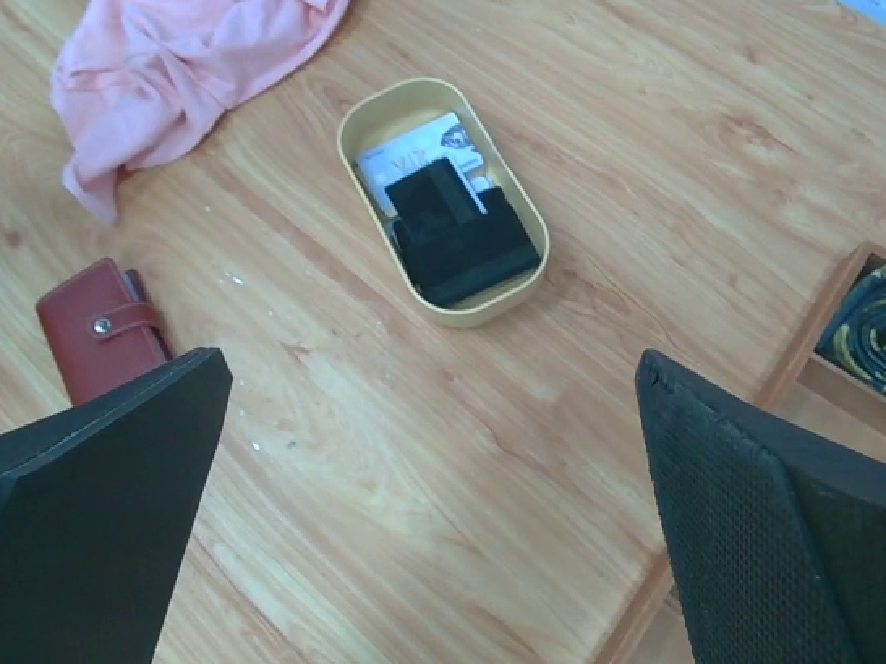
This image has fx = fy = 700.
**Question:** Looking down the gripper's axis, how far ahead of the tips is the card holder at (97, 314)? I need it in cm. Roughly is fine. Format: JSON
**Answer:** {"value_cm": 22}

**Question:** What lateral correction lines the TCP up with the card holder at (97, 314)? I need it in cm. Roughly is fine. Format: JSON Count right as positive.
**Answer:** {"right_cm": -25}

